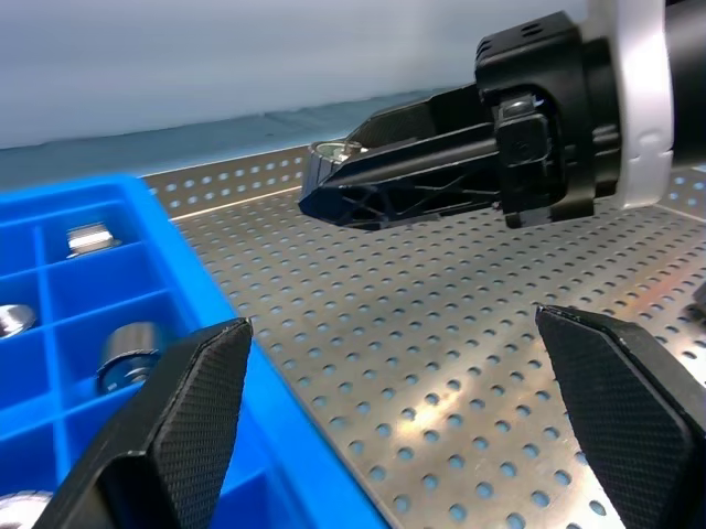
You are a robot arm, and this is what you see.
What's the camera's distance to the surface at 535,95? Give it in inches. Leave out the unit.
4.5
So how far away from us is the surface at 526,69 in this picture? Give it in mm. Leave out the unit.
113
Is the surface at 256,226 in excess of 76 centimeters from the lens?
No.
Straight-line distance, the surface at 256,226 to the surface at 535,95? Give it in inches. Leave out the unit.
10.8
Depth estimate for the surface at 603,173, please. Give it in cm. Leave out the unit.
11.7
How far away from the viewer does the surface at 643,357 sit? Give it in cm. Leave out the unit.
7.1
